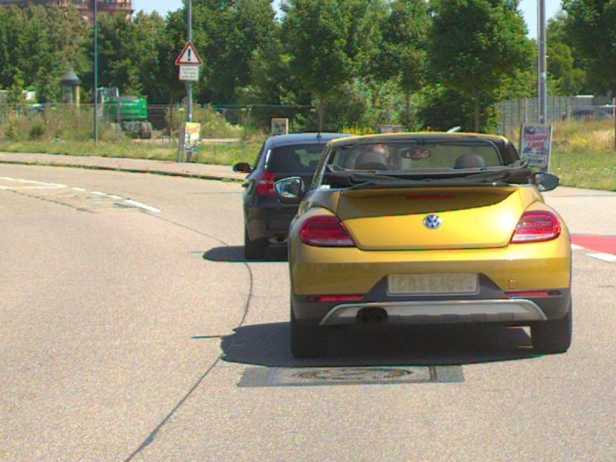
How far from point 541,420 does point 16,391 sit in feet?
11.0

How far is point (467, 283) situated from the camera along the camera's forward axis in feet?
53.8

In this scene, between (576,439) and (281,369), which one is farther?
(281,369)

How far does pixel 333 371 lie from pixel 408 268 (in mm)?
803

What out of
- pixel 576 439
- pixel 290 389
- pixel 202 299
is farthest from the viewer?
pixel 202 299

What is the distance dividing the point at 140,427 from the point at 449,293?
3.16 metres

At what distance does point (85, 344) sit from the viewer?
18.8 meters

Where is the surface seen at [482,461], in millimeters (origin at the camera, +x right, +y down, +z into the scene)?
(757, 996, 12019)

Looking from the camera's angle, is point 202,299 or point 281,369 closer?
point 281,369

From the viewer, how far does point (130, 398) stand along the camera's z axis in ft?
49.2

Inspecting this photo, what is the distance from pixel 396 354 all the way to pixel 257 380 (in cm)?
146

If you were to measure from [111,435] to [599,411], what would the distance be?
257 cm

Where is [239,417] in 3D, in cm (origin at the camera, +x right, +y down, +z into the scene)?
(-34, 94, 1409)

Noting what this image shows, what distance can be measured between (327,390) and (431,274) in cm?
144

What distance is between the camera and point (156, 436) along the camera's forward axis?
514 inches

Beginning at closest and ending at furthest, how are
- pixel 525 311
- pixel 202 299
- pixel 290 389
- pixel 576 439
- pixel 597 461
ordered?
pixel 597 461 → pixel 576 439 → pixel 290 389 → pixel 525 311 → pixel 202 299

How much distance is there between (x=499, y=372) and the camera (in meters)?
16.2

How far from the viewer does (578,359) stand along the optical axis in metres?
16.8

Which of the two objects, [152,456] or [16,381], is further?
[16,381]

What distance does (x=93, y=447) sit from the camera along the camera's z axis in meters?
12.7

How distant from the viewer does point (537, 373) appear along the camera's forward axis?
53.2 feet

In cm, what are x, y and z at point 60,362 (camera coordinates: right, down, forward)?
(-154, 81, 1745)

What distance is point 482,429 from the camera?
13.3 meters
